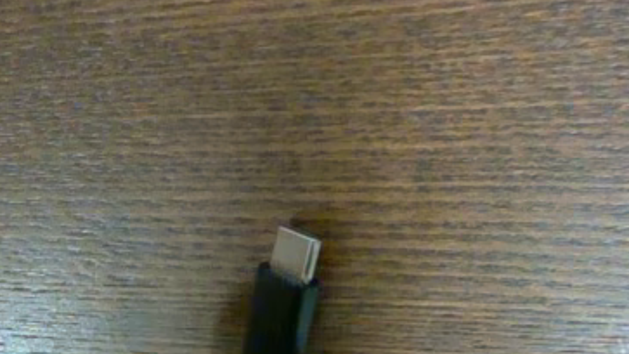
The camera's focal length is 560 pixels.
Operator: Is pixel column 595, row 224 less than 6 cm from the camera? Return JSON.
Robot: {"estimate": false}
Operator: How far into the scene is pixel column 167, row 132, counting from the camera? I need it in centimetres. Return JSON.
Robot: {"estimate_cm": 9.8}
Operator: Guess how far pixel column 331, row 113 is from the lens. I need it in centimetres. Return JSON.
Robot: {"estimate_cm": 9.2}
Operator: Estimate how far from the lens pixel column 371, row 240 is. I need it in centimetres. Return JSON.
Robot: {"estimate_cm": 9.5}
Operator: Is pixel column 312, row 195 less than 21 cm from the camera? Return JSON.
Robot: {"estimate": true}
